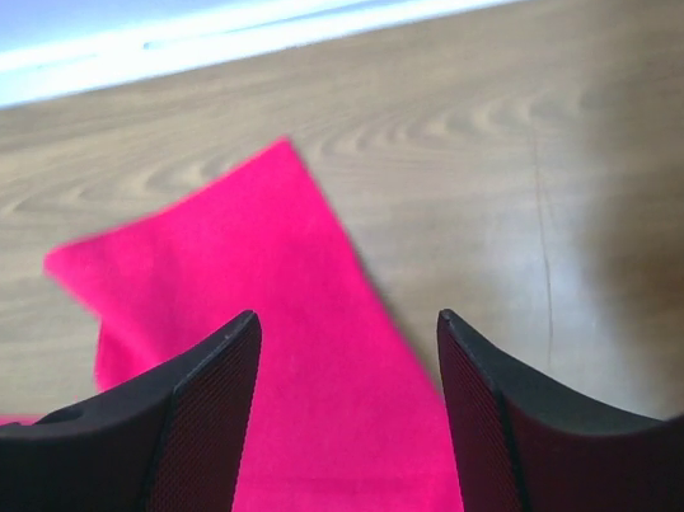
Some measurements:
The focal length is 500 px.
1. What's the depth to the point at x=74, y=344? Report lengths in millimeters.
299 millimeters
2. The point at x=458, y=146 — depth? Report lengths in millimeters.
252 millimeters
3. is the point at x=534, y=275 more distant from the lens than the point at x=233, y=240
No
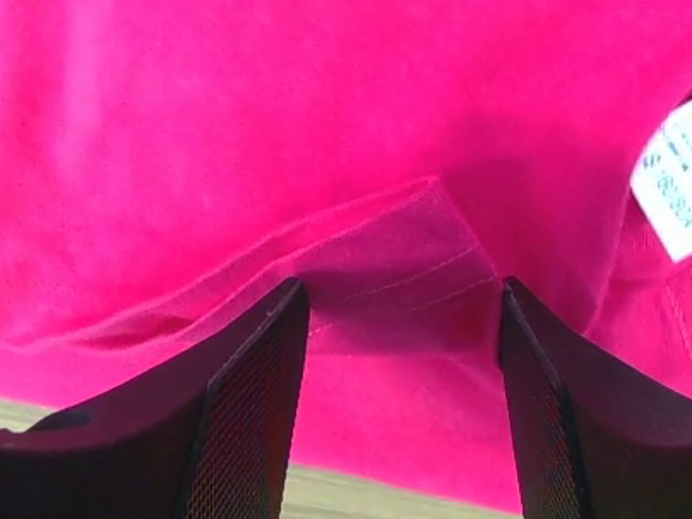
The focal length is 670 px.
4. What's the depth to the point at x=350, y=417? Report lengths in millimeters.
191 millimeters
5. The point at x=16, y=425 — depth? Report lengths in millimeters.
248 millimeters
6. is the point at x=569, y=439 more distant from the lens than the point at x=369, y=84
No
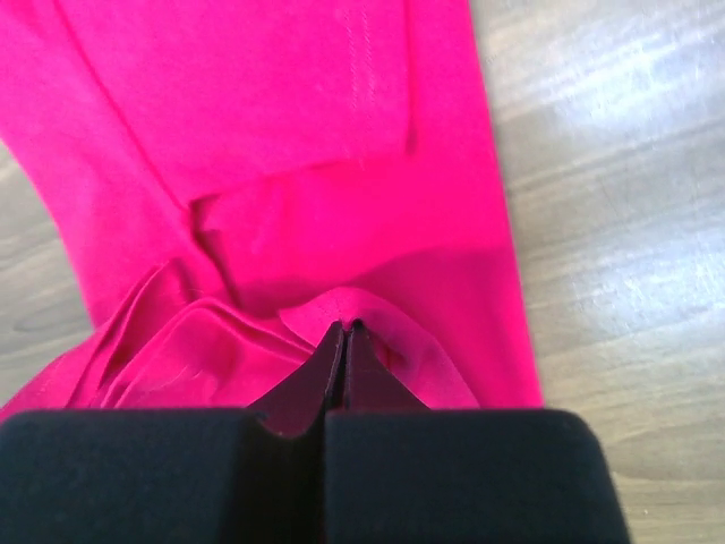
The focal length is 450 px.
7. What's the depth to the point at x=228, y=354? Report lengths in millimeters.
223 millimeters
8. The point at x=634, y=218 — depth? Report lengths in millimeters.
164 millimeters
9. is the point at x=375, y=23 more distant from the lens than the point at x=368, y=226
No
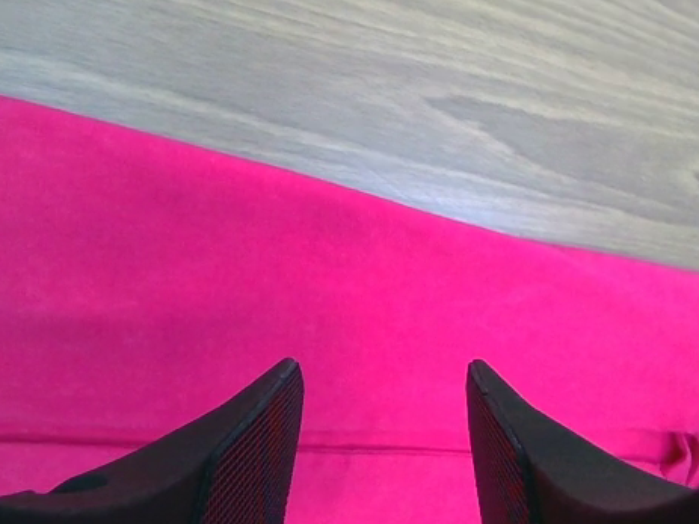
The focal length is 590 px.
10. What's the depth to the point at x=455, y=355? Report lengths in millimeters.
275 millimeters
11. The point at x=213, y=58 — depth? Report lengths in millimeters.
229 millimeters
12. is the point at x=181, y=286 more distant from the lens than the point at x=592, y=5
No
